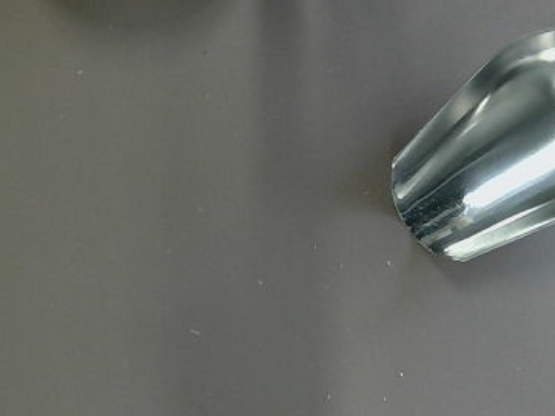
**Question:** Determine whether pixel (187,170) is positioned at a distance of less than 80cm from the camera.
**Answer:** yes

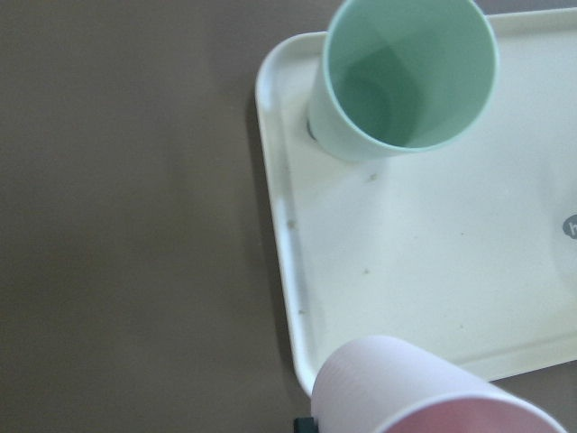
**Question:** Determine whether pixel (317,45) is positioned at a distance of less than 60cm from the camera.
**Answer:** yes

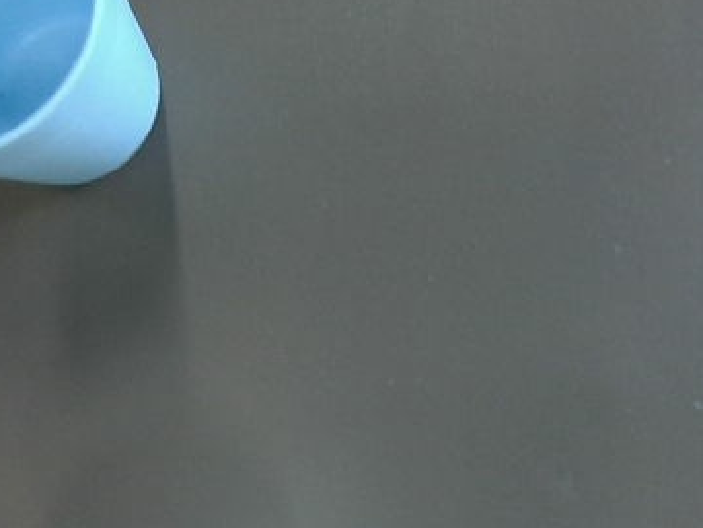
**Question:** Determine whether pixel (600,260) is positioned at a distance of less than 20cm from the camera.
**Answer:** no

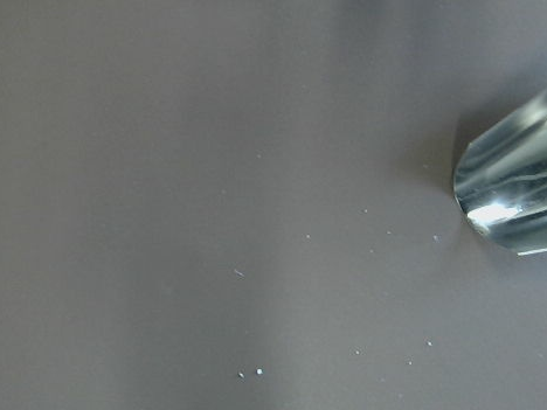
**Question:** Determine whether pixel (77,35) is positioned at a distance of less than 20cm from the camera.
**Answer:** no

